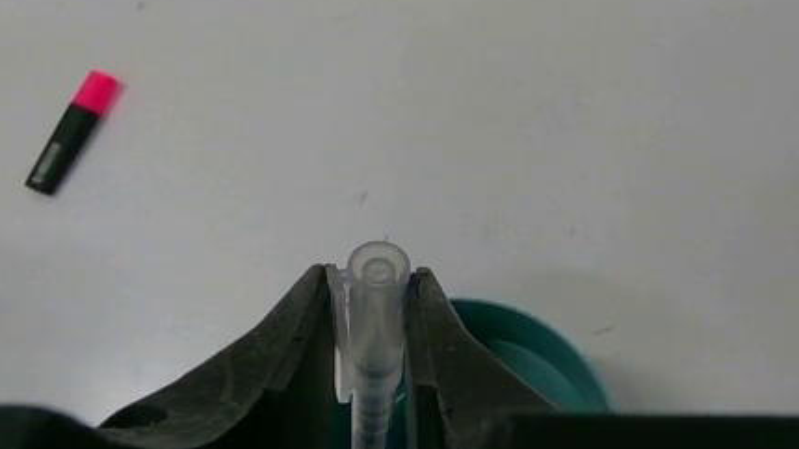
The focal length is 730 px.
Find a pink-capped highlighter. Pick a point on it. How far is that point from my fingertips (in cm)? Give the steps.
Where the fingertips would meet: pixel (370, 283), depth ≈ 14.9 cm
Pink-capped highlighter: pixel (95, 97), depth ≈ 56.5 cm
Forward = object depth - fingertip depth = 56.5 - 14.9 = 41.6 cm
Right of the fingertips ≈ -23.0 cm
Down from the fingertips ≈ -9.1 cm
Distance = √(forward² + right² + down²) = √(41.6² + (-23.0)² + (-9.1)²) = 48.4 cm
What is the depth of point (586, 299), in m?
0.44
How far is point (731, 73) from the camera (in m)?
0.49
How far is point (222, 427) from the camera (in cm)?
6.9
